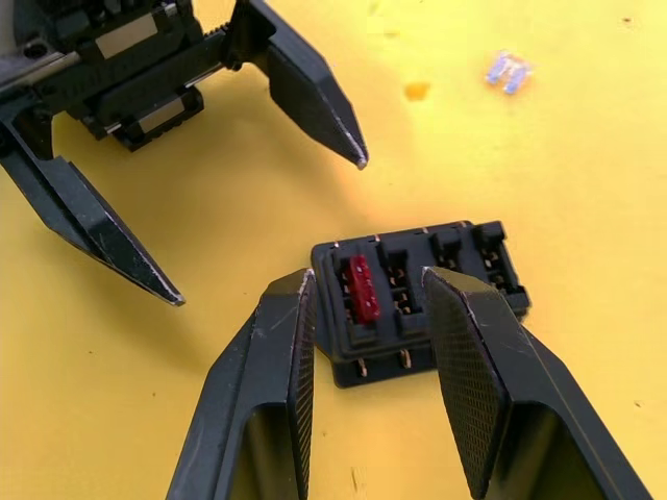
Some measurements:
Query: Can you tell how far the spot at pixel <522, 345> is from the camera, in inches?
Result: 2.7
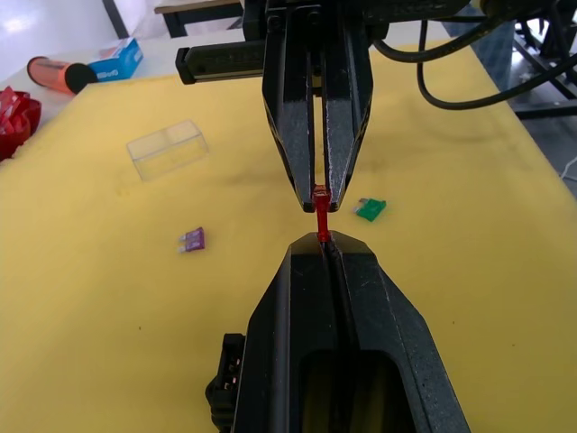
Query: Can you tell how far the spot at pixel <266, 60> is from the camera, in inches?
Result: 4.6
